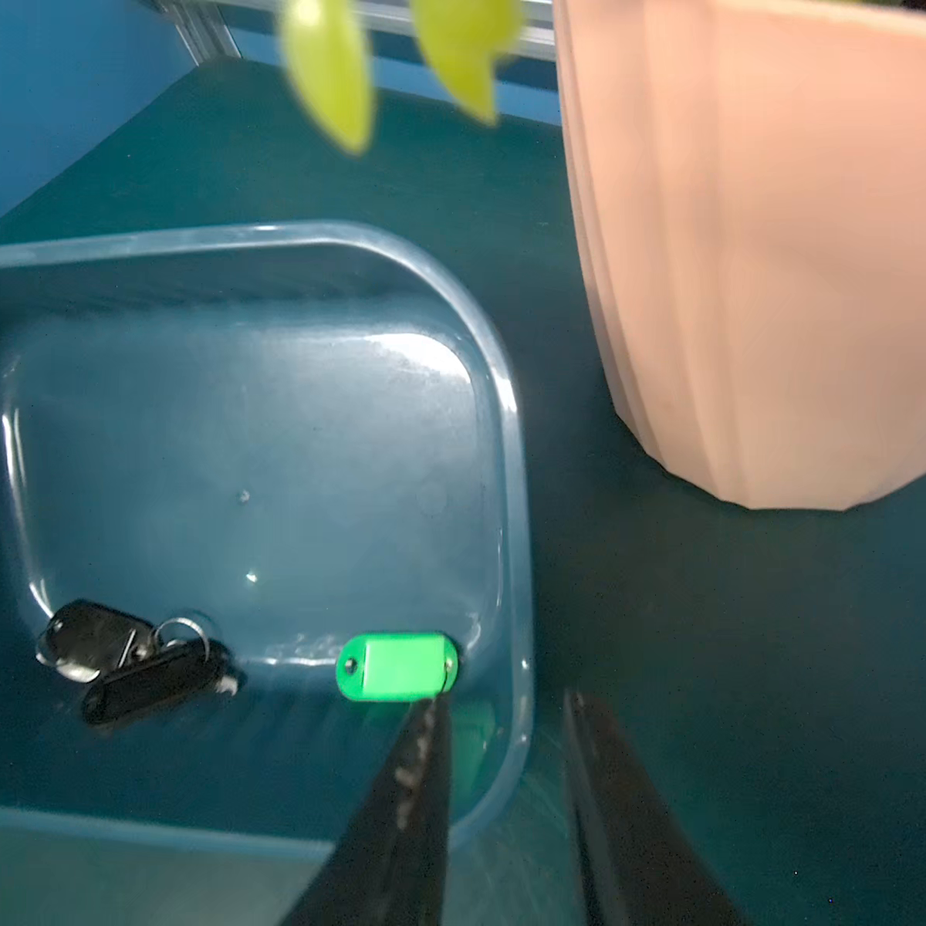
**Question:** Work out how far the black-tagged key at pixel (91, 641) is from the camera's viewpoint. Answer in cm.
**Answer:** Estimated at 21.2cm.

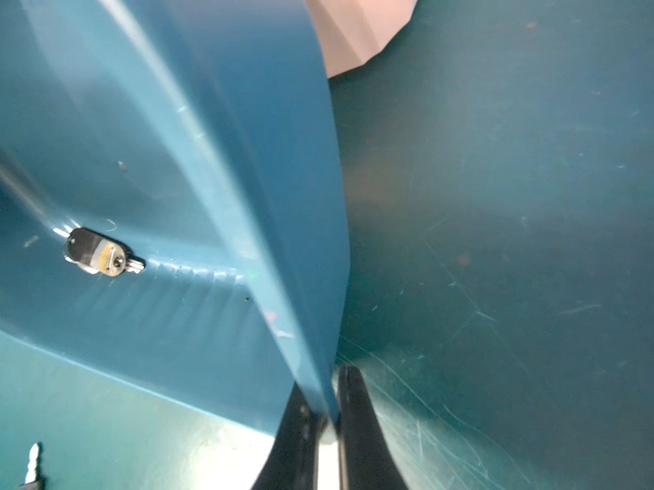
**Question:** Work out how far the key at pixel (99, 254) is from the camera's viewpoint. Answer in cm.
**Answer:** Estimated at 17.4cm.

